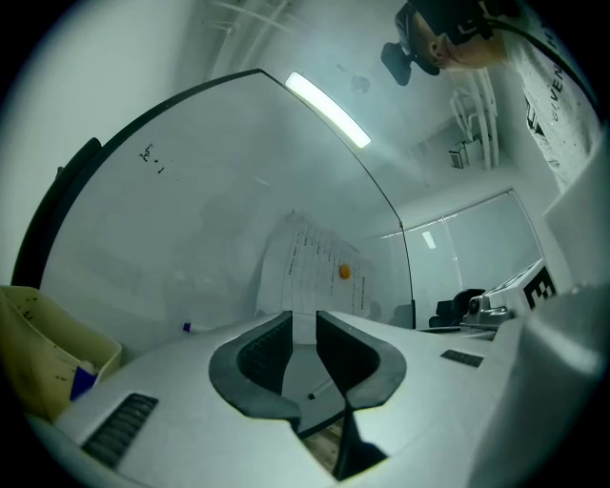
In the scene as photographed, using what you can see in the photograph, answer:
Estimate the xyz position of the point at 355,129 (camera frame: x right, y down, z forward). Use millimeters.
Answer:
(633, -1399, 1437)

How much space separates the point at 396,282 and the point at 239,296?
641 millimetres

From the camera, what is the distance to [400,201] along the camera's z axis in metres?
2.389

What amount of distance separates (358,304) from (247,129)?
0.434 metres

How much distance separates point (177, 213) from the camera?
0.127 m

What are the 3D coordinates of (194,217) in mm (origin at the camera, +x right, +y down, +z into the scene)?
(-124, -29, 140)

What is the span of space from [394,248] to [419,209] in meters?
2.238

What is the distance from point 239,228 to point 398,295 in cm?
66.1

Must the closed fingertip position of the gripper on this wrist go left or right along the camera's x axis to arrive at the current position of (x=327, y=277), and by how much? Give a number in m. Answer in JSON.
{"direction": "right", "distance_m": 0.034}

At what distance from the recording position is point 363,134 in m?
1.488

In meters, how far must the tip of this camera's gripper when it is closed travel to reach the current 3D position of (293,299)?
0.093

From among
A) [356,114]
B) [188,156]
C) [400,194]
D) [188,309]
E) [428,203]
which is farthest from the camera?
[400,194]

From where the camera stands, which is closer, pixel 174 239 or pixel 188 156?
pixel 174 239

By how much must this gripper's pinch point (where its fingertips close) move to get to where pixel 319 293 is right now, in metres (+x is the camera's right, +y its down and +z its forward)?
(0.018, 0.030, 0.123)

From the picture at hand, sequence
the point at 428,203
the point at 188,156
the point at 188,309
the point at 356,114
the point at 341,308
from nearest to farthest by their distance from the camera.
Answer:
the point at 188,309, the point at 188,156, the point at 341,308, the point at 356,114, the point at 428,203

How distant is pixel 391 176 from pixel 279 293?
2.852 meters

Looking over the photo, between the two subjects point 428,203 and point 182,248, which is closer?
point 182,248

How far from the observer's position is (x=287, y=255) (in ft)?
0.695

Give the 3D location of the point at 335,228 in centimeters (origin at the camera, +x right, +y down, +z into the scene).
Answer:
(6.9, -3.4, 31.9)

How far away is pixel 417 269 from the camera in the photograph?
1851mm

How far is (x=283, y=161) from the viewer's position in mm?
268

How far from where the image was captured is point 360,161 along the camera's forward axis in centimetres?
69.3

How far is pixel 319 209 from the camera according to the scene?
11.83 inches

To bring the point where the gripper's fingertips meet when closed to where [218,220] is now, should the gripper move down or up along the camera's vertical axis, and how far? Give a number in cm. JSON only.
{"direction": "up", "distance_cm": 8.1}

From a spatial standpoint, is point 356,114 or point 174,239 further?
point 356,114

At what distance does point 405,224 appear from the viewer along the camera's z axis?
2.241 m

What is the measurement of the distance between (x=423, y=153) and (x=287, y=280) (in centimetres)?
304.0
